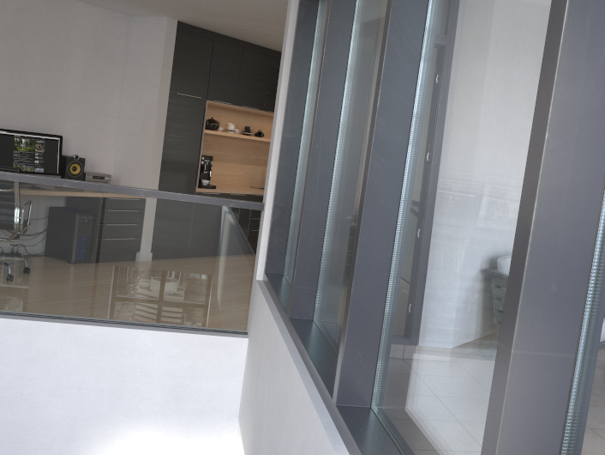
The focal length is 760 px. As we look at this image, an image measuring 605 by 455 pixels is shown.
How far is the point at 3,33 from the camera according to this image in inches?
295

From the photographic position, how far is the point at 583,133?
1274 millimetres

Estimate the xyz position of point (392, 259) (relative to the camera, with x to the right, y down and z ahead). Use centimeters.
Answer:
(30, 11, 254)

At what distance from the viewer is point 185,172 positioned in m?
8.92

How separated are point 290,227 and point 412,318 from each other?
275cm

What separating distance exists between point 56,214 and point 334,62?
7.34 feet

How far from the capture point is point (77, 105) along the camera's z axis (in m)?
8.31

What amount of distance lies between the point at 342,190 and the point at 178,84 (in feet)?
18.2

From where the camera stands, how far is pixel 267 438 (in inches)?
147

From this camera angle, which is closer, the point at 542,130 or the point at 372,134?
the point at 542,130

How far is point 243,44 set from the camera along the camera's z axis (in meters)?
9.42

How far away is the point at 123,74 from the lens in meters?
8.73

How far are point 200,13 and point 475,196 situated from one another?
251 inches

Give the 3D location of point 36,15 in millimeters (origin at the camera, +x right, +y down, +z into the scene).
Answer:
(-2661, -2127, 7745)

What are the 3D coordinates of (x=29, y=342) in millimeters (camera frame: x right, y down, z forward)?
(-1712, 724, 4889)

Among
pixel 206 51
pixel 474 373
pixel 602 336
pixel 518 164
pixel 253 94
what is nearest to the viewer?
pixel 602 336

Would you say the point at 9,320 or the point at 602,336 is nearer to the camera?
the point at 602,336

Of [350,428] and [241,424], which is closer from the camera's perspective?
[350,428]

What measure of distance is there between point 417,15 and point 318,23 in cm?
240

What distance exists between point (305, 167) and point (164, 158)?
4318 millimetres

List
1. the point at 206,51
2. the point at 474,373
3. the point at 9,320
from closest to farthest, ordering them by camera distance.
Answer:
the point at 474,373
the point at 9,320
the point at 206,51

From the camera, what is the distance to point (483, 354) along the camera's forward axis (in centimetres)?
172

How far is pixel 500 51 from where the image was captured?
1.82 metres
